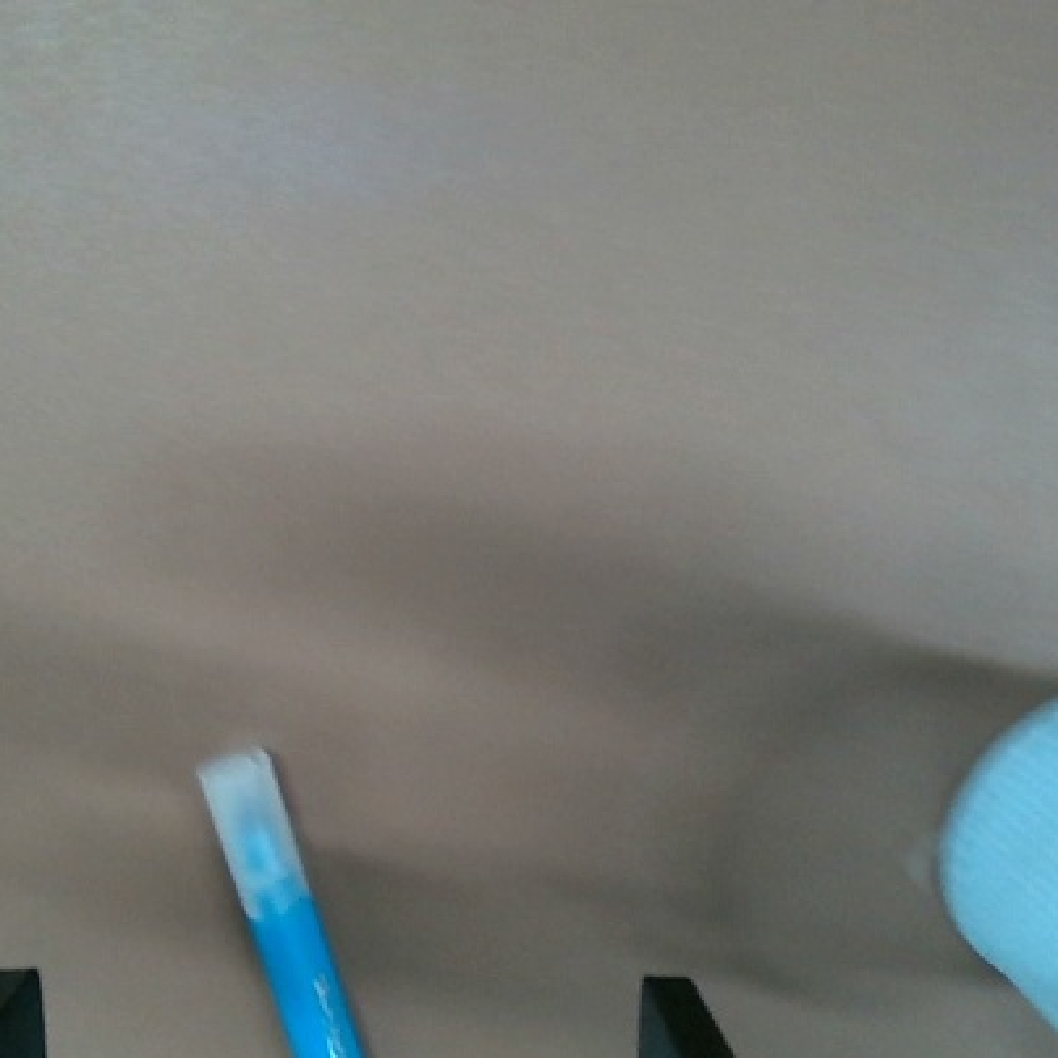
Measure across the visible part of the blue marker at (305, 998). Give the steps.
True span ≈ 1.6 cm
Opposite edges: (279, 1007), (344, 986)
Span in the image = √((344 - 279)² + (1007 - 986)²) = 68 px
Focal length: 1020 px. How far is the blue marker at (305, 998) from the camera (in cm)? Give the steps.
Depth = focal length × true span / span in the image = 1020 × 1.6 / 68 = 24.0 cm
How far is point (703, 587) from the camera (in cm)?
21.5
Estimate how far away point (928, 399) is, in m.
0.204
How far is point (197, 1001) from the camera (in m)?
0.244
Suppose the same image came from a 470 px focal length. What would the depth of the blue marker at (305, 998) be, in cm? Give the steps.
Depth = focal length × true span / span in the image = 470 × 1.6 / 68 = 11.1 cm
